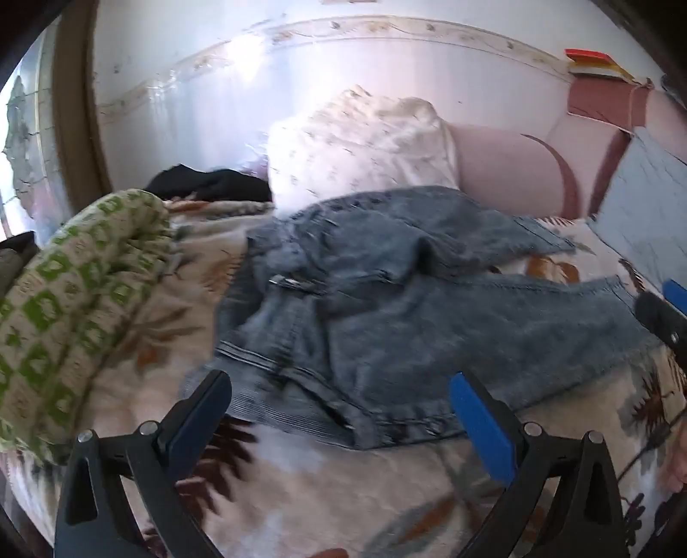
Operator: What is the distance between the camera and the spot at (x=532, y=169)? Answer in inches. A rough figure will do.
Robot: Close to 17 inches.
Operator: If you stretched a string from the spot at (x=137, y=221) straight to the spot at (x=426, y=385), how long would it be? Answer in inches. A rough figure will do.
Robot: 16 inches
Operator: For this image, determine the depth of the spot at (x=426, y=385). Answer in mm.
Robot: Estimated at 164 millimetres.
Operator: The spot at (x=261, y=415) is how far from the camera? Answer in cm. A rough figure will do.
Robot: I'd say 14 centimetres.
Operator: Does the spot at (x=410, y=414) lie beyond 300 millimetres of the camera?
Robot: No
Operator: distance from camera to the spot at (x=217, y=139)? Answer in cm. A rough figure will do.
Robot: 74 centimetres from the camera.
